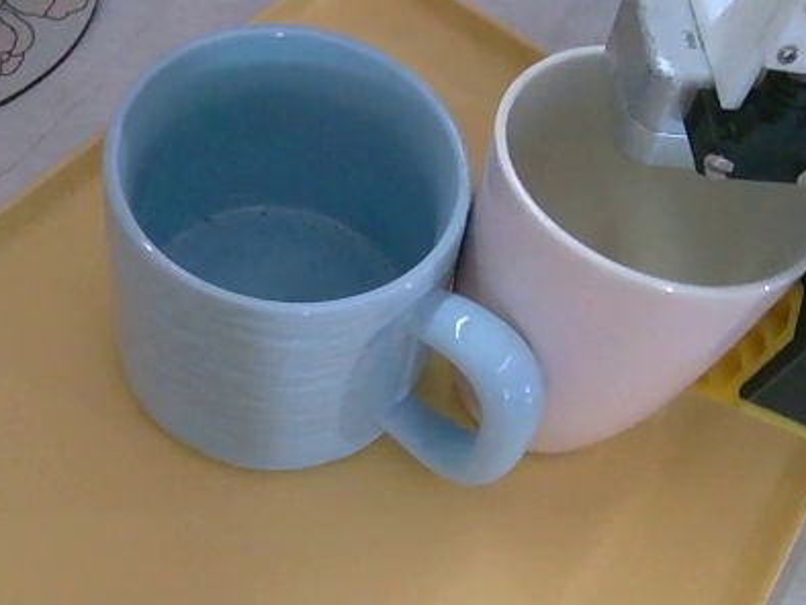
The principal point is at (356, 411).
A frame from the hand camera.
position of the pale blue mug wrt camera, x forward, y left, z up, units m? (0.194, 0.025, 0.013)
